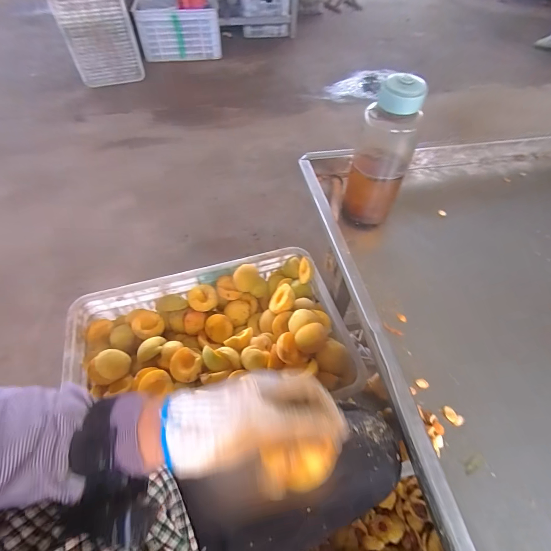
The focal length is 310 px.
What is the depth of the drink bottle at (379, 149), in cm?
53.7
